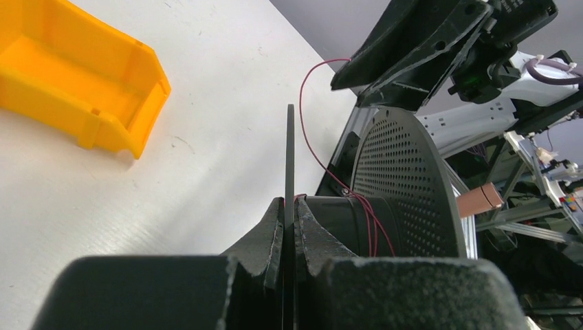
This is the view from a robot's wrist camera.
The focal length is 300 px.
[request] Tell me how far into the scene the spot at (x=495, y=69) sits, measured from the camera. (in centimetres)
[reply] 32.3
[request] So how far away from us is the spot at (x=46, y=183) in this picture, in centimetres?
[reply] 30.6
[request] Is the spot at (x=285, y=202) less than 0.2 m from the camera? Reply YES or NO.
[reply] YES
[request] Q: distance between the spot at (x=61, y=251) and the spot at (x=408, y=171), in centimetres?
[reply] 33.1
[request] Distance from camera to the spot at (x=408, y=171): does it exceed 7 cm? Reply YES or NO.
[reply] YES
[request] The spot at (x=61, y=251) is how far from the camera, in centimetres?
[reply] 29.1
